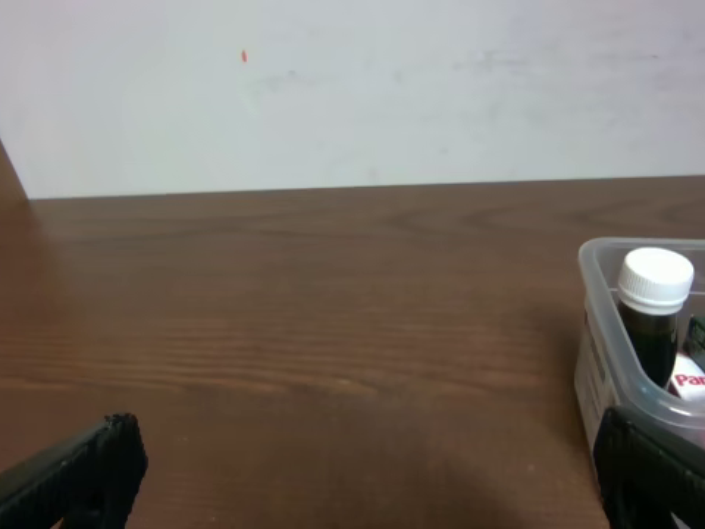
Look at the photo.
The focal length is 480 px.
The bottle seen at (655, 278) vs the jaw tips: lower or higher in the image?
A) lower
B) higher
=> B) higher
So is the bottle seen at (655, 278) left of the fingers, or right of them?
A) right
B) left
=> A) right
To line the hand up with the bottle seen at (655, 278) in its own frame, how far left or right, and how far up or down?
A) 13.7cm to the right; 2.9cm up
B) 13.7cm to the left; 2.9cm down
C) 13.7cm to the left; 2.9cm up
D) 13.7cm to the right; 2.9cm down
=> D) 13.7cm to the right; 2.9cm down
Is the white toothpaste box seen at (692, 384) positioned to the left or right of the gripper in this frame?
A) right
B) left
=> A) right
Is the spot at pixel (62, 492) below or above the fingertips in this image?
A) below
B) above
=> A) below
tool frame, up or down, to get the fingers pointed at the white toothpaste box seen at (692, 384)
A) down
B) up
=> A) down
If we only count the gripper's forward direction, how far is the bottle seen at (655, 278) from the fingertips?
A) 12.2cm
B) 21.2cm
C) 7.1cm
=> A) 12.2cm
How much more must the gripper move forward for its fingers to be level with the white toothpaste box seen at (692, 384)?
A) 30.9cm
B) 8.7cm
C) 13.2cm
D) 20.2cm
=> C) 13.2cm
